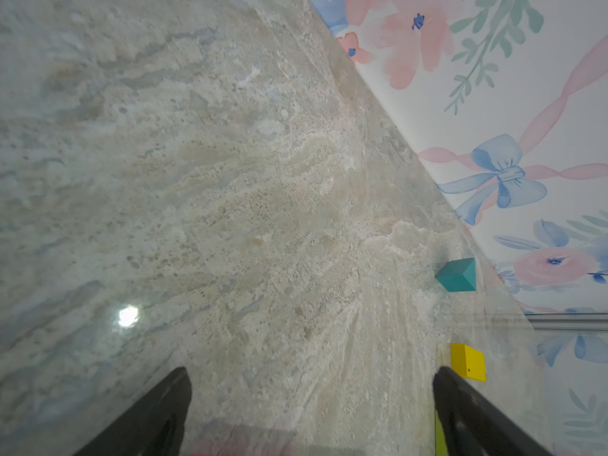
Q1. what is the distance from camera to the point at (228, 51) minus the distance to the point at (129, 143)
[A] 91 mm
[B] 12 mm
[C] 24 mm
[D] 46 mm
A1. D

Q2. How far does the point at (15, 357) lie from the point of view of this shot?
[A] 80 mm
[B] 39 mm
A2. A

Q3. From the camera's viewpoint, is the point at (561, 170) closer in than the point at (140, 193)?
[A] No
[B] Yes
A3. A

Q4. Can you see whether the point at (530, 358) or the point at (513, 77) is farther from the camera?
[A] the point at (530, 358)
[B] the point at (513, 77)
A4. A

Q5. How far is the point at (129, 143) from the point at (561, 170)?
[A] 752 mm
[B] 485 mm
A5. B

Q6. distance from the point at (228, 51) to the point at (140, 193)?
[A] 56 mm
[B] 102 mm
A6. B

